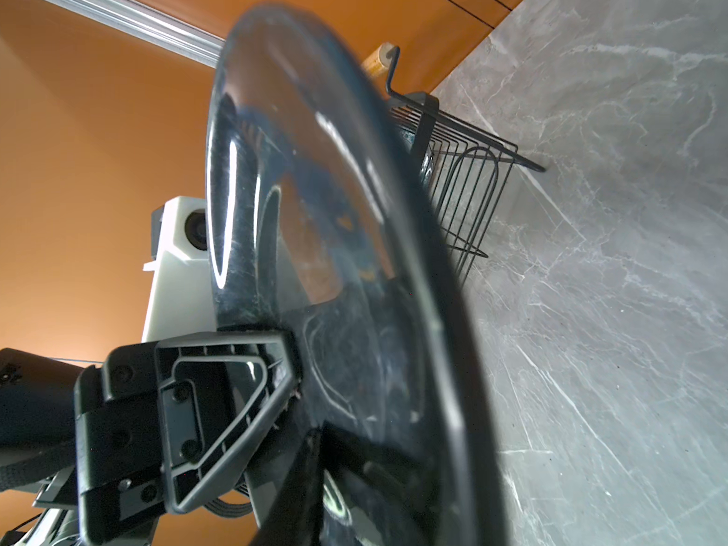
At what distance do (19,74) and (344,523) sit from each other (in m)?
0.87

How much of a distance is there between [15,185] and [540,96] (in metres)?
0.85

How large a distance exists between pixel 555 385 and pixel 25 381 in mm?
363

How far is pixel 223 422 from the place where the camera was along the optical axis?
140 mm

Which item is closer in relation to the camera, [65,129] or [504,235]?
[504,235]

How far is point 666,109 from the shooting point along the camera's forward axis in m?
0.22

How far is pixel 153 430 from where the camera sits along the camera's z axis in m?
0.14

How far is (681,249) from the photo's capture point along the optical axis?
0.20m

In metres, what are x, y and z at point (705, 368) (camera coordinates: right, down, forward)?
(0.208, 0.054, 0.182)

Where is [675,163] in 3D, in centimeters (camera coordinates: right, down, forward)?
(22.5, -7.4, 21.3)

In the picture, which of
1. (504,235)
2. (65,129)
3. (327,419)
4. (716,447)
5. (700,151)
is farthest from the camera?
(65,129)

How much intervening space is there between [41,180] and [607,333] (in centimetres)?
87.1

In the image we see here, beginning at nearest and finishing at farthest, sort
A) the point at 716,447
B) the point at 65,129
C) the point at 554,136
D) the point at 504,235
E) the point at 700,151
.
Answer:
1. the point at 716,447
2. the point at 700,151
3. the point at 554,136
4. the point at 504,235
5. the point at 65,129

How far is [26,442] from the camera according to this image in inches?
6.58

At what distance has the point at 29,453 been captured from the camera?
0.17 meters

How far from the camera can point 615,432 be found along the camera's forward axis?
222 mm

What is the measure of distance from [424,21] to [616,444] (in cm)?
58.7

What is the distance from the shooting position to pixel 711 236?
0.19 meters

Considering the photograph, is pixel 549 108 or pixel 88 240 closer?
pixel 549 108

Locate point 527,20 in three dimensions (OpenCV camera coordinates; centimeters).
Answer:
(21.3, -30.8, 39.0)

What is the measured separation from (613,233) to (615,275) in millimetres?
33

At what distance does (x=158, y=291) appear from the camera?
16.7 centimetres

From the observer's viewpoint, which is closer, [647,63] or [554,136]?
[647,63]
